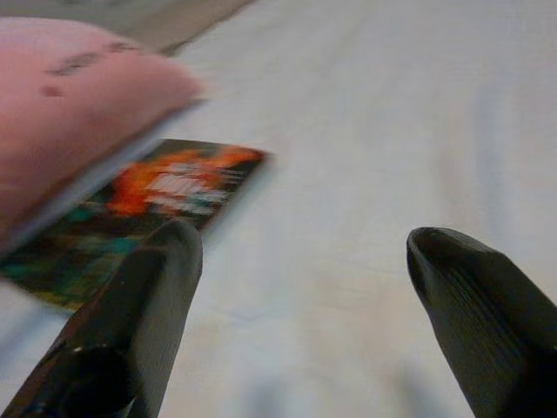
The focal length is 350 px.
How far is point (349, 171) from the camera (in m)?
0.313
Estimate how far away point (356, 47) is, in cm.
53.5
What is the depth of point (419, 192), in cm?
28.1
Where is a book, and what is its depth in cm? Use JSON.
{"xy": [186, 178], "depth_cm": 31.7}
